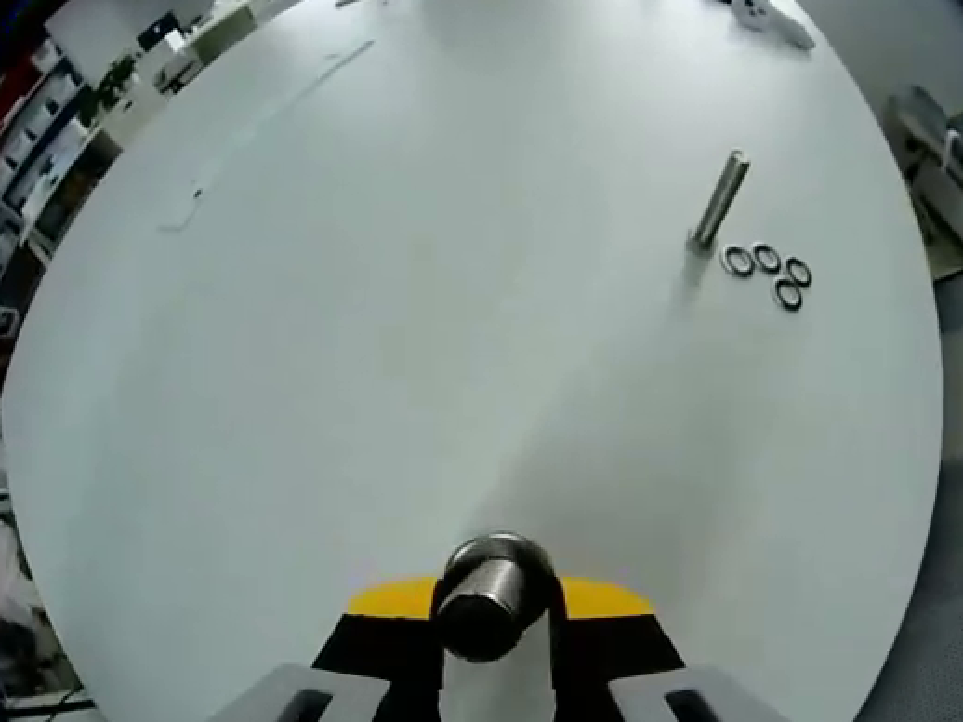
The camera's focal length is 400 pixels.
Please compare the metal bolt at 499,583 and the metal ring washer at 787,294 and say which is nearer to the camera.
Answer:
From the camera's viewpoint, the closer of the metal bolt at 499,583 and the metal ring washer at 787,294 is the metal bolt.
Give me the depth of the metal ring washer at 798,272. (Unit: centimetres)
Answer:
The camera's distance to the metal ring washer at 798,272 comes out to 15.7 centimetres.
